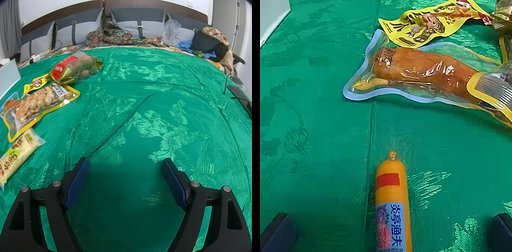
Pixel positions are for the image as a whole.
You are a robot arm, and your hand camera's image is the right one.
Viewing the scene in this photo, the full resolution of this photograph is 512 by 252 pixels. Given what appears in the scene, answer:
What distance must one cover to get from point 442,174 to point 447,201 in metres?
0.017

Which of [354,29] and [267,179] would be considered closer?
[267,179]

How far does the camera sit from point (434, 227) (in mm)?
105

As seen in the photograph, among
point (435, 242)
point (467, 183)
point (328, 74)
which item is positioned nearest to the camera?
point (435, 242)

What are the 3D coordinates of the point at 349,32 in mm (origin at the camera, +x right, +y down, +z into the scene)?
(-41, -105, 241)

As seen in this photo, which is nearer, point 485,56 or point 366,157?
point 366,157

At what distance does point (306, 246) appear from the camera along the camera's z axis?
0.099 meters

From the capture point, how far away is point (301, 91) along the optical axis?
0.176 metres

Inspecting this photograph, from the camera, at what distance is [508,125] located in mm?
140

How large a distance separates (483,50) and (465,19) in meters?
0.059

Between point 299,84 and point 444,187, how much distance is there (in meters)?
0.141

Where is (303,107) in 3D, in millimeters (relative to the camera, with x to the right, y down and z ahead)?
(-61, -15, 164)

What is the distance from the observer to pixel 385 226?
93mm

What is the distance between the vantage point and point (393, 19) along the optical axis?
26.4 cm

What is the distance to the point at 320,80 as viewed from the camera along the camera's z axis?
18.4cm

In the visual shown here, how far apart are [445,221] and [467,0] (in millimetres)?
307

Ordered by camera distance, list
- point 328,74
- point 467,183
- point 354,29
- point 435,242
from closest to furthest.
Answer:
point 435,242 → point 467,183 → point 328,74 → point 354,29

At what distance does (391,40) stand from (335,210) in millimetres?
177

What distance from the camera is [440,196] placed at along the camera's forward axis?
0.382 ft

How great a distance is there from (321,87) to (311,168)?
2.93 inches

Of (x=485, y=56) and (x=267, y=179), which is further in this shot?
(x=485, y=56)

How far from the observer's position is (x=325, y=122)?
153mm

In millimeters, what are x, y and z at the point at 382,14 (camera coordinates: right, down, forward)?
(-5, -146, 275)
